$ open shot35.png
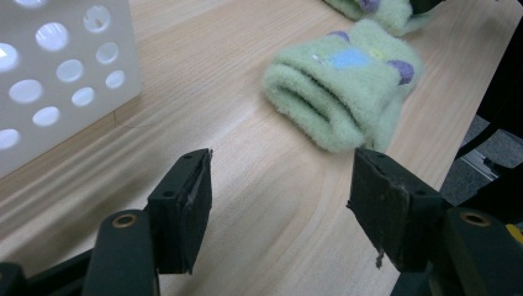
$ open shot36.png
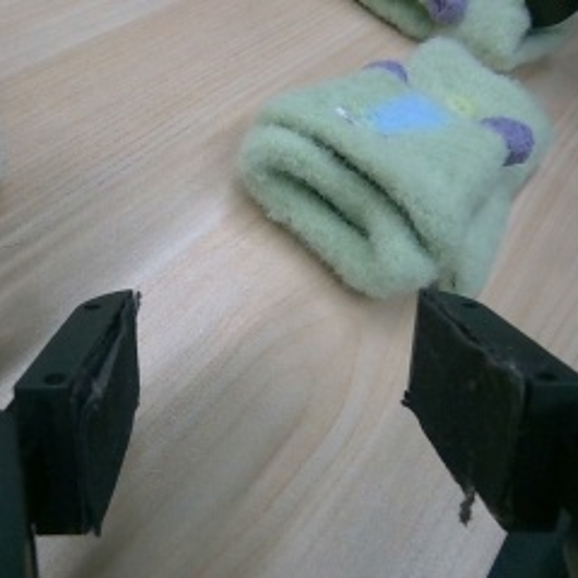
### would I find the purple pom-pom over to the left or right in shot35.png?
Right

